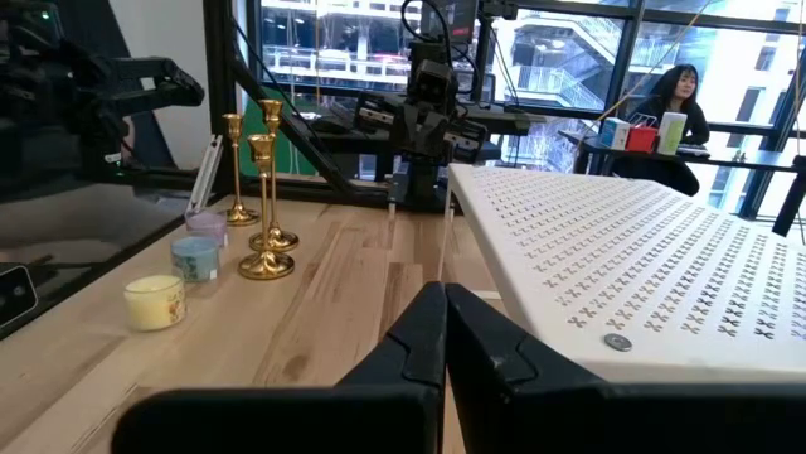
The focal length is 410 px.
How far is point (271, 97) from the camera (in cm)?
73.2
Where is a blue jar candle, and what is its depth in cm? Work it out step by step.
Pixel: (194, 250)
Opposite edges: (195, 236), (195, 281)
Span in pixels = 281 - 236 = 45 px
Real span ≈ 5.4 cm
Distance from the camera = focal length · real span / span in pixels = 410 · 5.4 / 45 = 49.2 cm
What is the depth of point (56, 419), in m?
0.278
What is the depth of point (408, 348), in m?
0.068
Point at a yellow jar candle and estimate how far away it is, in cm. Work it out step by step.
Pixel: (155, 291)
Opposite edges: (152, 277), (160, 328)
Span in pixels = √((160 - 152)² + (328 - 277)²) = 52 px
Real span ≈ 4.9 cm
Distance from the camera = focal length · real span / span in pixels = 410 · 4.9 / 52 = 38.6 cm
